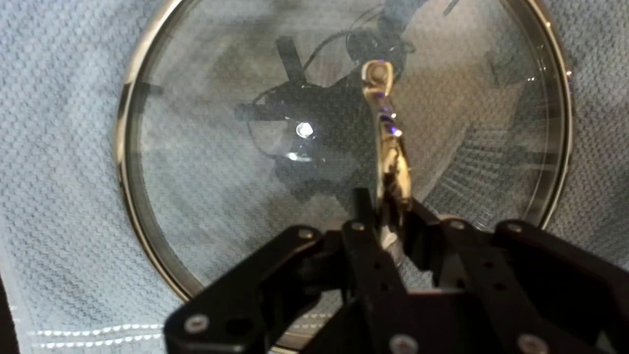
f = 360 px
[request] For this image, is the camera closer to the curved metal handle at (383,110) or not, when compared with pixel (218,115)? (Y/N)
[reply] Y
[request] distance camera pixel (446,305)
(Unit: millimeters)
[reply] It's about 91 mm away.
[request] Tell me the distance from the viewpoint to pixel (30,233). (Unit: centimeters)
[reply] Its depth is about 19.8 cm.
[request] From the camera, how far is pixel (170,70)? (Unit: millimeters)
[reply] It's 182 mm away.
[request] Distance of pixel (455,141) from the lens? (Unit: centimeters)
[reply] Its depth is about 21.1 cm.
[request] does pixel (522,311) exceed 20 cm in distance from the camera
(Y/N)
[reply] N
